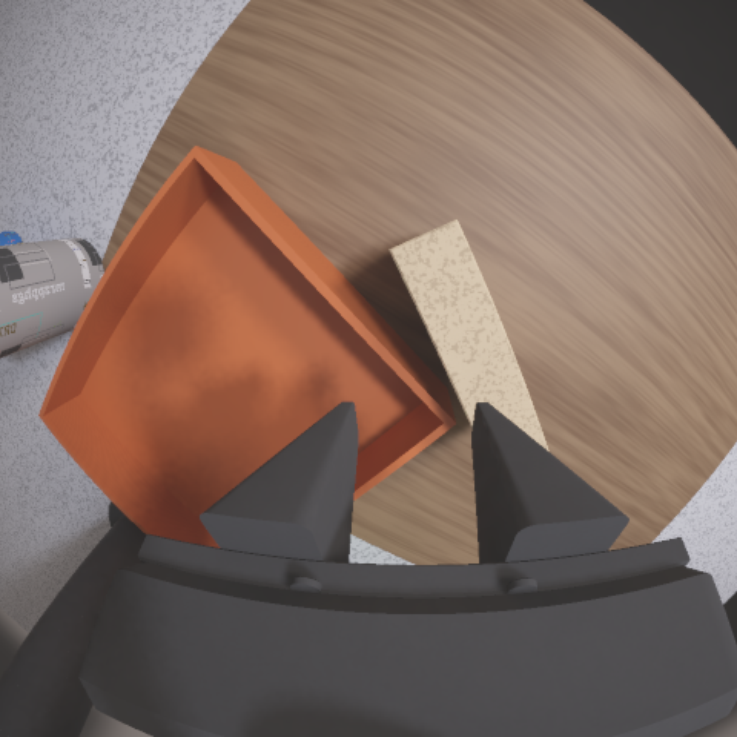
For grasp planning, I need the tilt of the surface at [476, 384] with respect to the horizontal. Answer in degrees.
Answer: approximately 0 degrees
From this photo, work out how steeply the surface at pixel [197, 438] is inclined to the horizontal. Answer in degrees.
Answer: approximately 0 degrees
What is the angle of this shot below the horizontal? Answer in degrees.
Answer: approximately 71 degrees
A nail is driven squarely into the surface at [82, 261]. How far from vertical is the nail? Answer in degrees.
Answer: approximately 90 degrees
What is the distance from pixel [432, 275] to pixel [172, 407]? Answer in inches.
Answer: approximately 8 in
